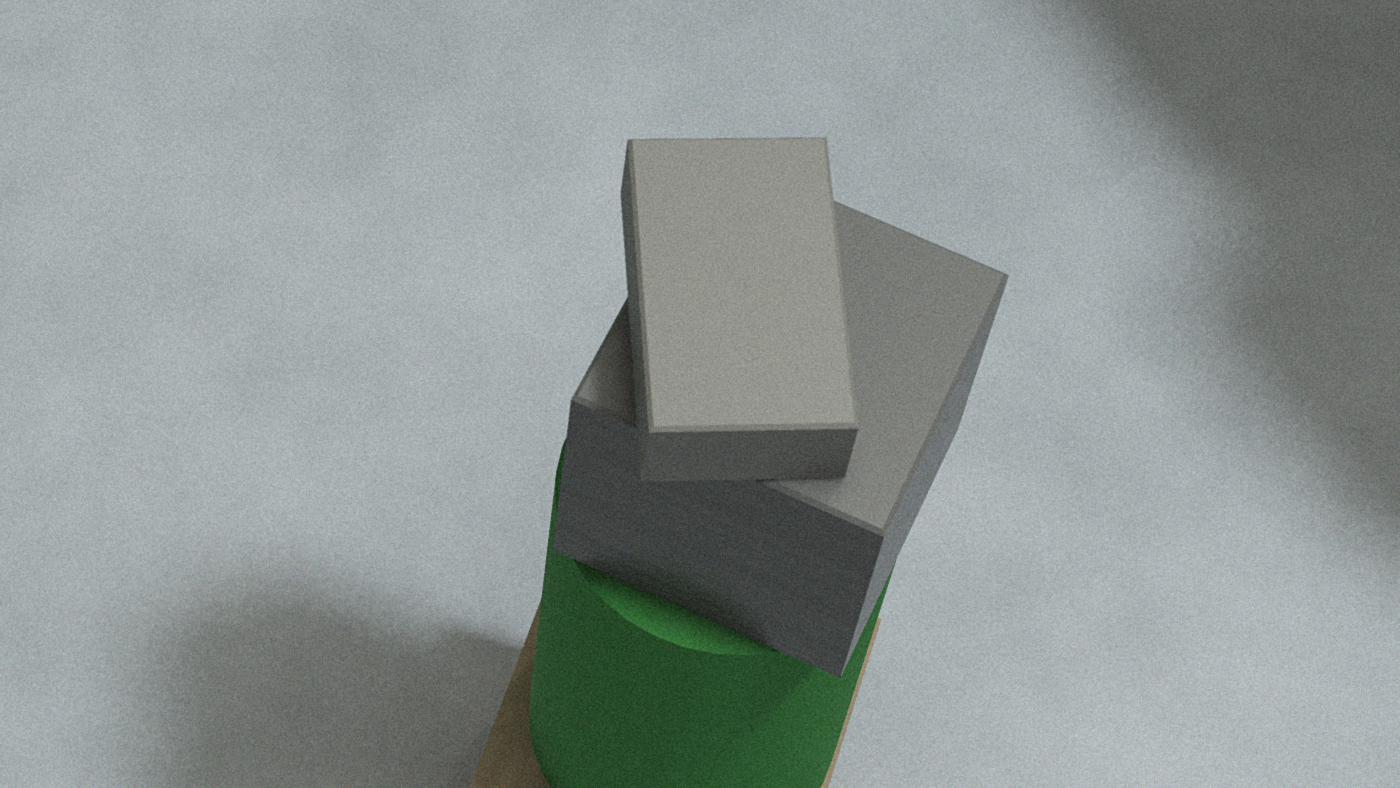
Operator: What distance separates the block at 736,310 from the camera?
[A] 382 mm
[B] 687 mm
[C] 212 mm
[D] 118 mm
Robot: A
Operator: What distance is there between the spot at 657,220 and the block at 736,310?
[A] 15 mm
[B] 29 mm
Robot: A
Operator: Need depth of the spot at 697,554 from the camera.
[A] 850 mm
[B] 408 mm
Robot: B
Operator: In this picture, how far from the camera is the spot at 1153,509?
[A] 1824 mm
[B] 324 mm
[C] 1025 mm
[D] 576 mm
Robot: D
Operator: What's the camera depth reading for the spot at 783,770?
[A] 460 mm
[B] 1002 mm
Robot: A
Operator: What's the range from the camera to the spot at 657,220?
[A] 782 mm
[B] 387 mm
Robot: B
Operator: camera to the spot at 1203,610 distance pls
[A] 366 mm
[B] 567 mm
[C] 879 mm
[D] 1361 mm
Robot: B
Operator: How far into the scene is the spot at 1216,335, counting from the camera?
[A] 595 mm
[B] 383 mm
[C] 1435 mm
[D] 924 mm
Robot: A
